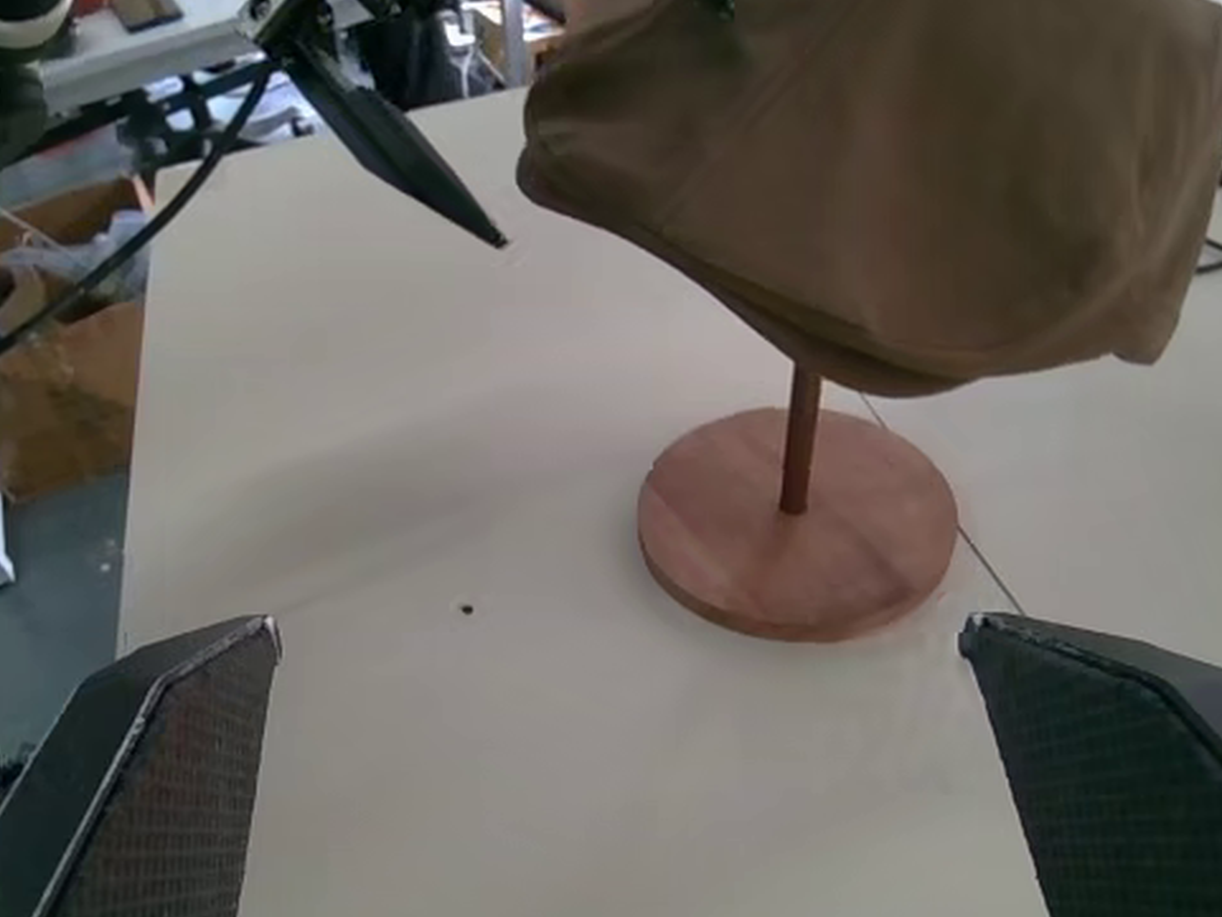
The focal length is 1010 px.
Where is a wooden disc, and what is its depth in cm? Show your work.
Location: (832, 572)
Endpoints: (638, 518), (955, 533)
Size in pixels = √((955 − 638)² + (533 − 518)²) = 317 px
Real size ≈ 13.8 cm
Distance = focal length × real size ÷ size in pixels = 1010 × 13.8 ÷ 317 = 44.0 cm
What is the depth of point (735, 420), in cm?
50.3
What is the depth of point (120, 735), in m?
0.070
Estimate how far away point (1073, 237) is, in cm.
29.3
